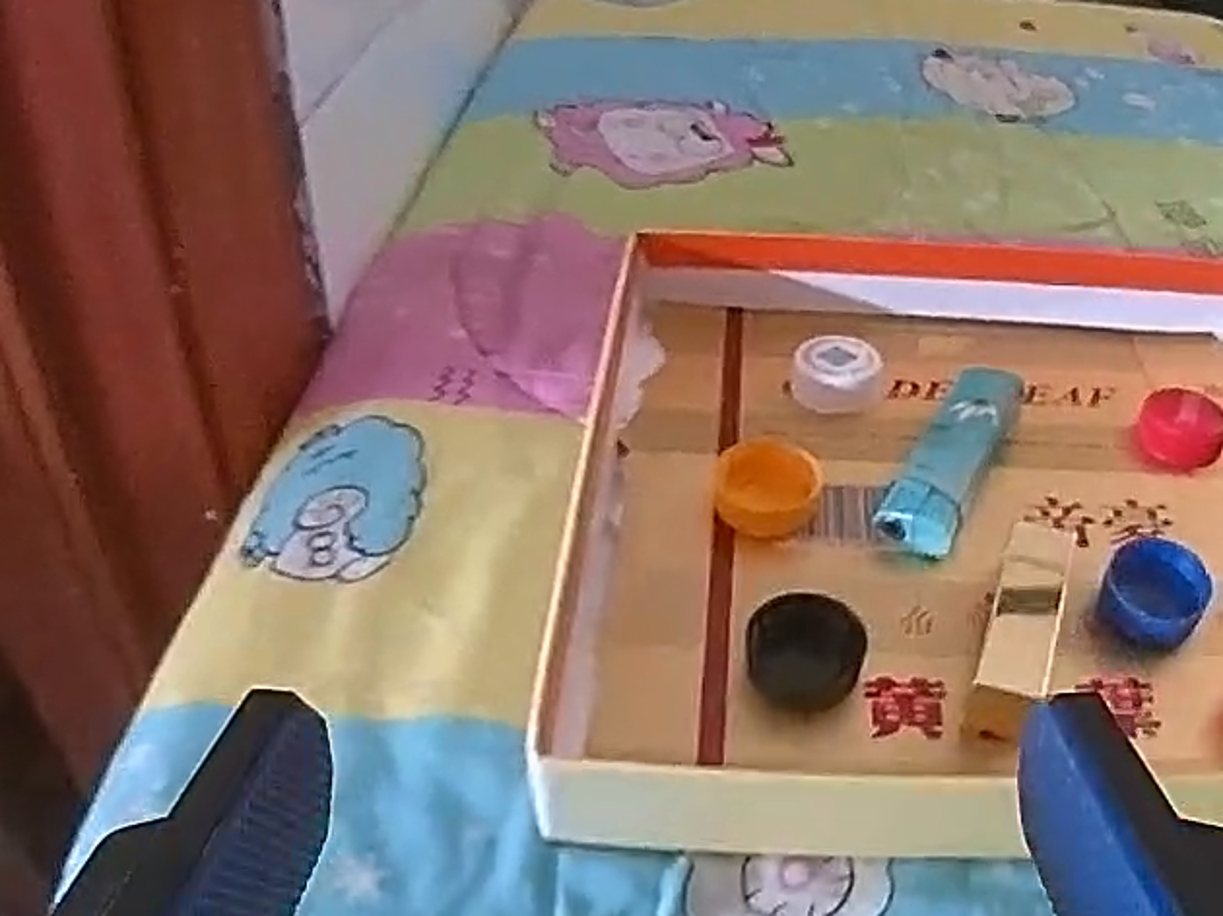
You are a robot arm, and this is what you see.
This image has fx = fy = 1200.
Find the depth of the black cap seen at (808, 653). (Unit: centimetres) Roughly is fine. Depth: 29 cm.
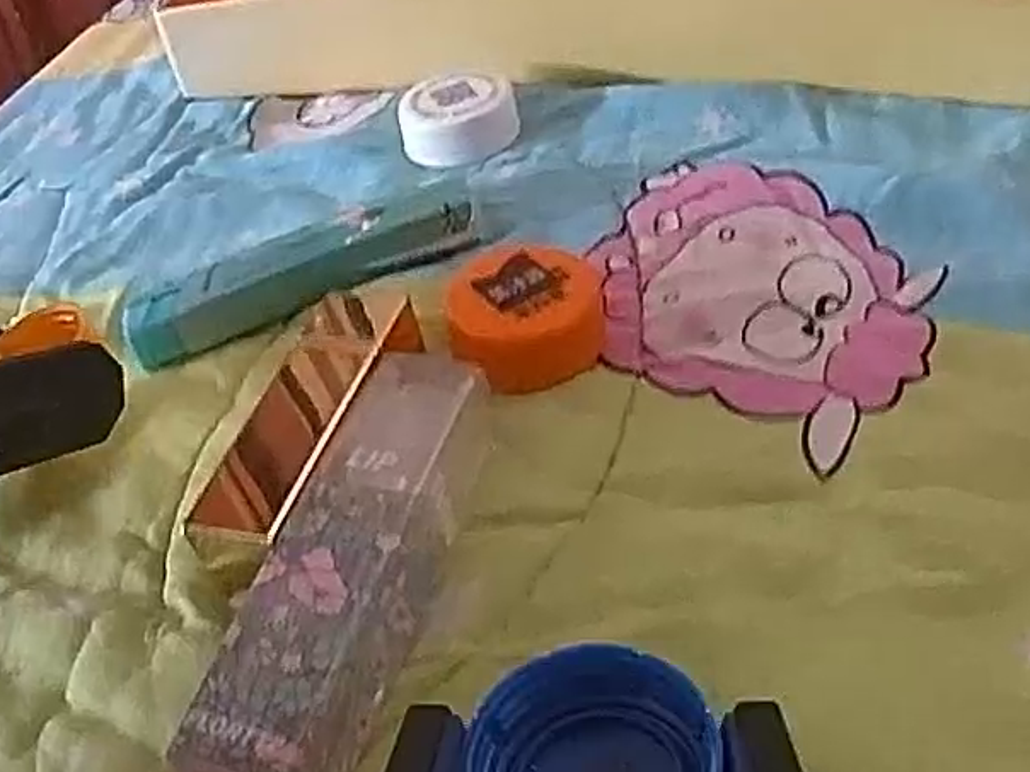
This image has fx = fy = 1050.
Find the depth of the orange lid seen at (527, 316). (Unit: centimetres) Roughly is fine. Depth: 19 cm.
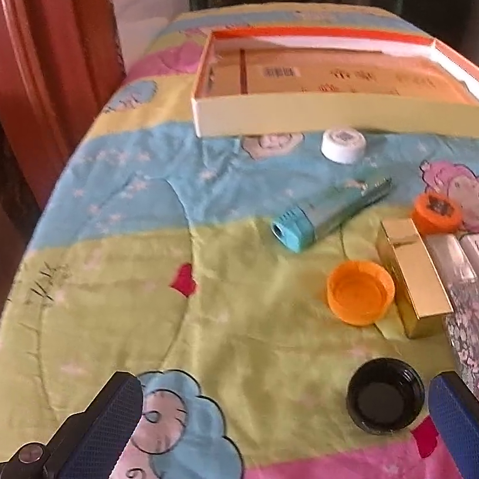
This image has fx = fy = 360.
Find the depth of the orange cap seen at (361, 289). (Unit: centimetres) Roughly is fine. Depth: 17 cm.
